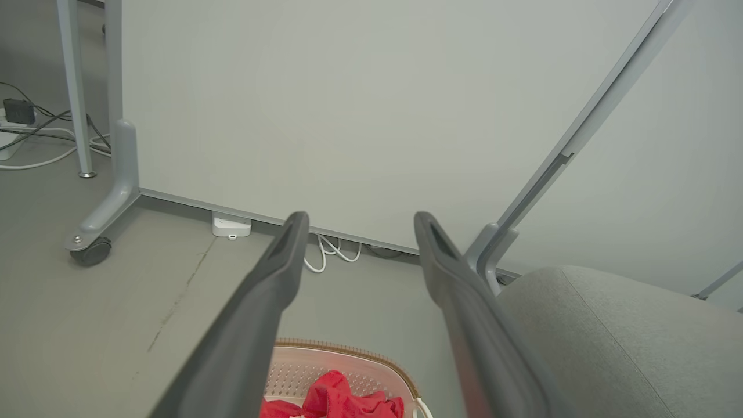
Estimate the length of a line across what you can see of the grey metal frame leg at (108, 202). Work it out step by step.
Real size ≈ 24.2 cm
Opposite edges: (89, 246), (136, 139)
Size in the image = √((136 - 89)² + (246 - 139)²) = 117 px
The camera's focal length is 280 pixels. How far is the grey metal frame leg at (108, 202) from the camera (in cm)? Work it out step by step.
Distance = focal length × real size / size in the image = 280 × 24.2 / 117 = 57.9 cm
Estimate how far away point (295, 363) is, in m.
0.45
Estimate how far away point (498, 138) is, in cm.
69.5
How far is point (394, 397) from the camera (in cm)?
44.8
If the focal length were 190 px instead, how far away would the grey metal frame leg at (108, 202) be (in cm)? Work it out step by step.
Distance = focal length × real size / size in the image = 190 × 24.2 / 117 = 39.3 cm
